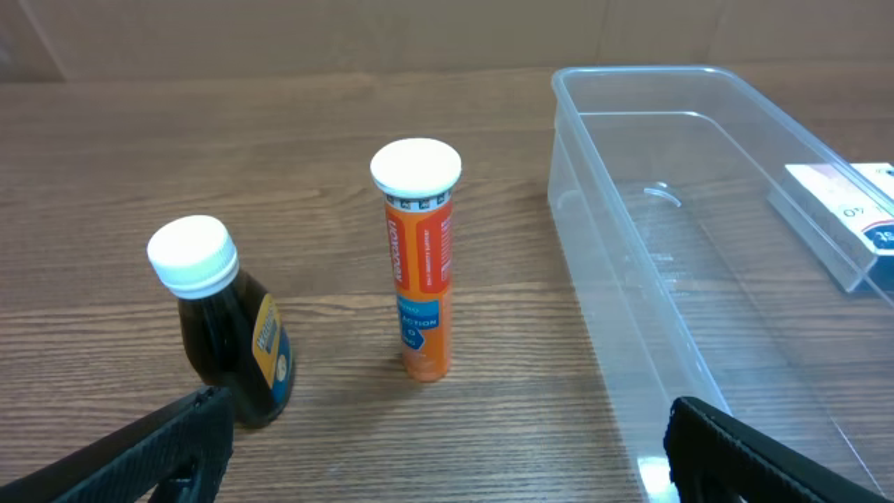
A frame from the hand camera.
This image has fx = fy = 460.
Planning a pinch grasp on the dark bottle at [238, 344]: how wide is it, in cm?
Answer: 4.2
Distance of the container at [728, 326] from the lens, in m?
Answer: 0.282
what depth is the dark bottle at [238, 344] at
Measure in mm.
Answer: 196
